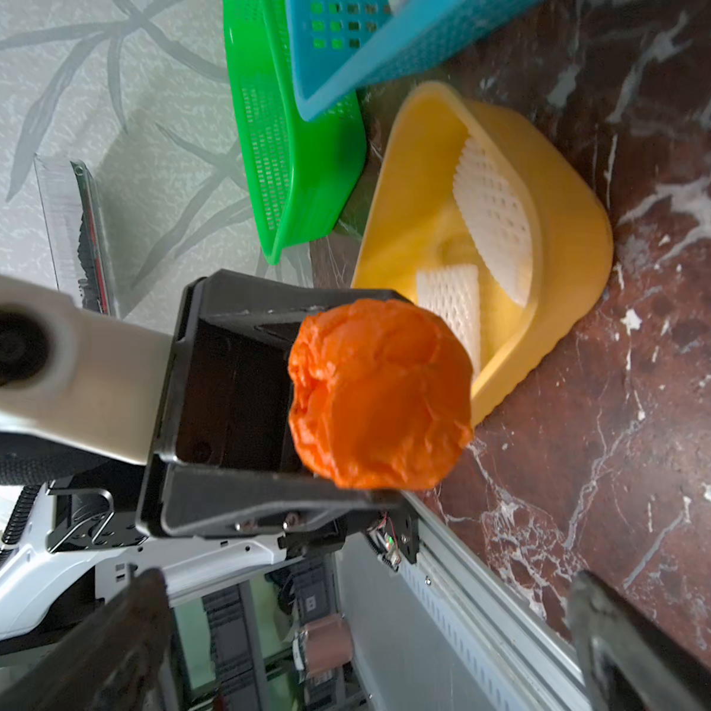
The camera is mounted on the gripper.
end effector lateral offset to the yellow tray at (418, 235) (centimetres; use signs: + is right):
4
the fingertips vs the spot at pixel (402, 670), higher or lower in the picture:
higher
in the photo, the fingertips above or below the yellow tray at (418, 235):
below
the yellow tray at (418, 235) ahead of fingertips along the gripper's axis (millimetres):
282
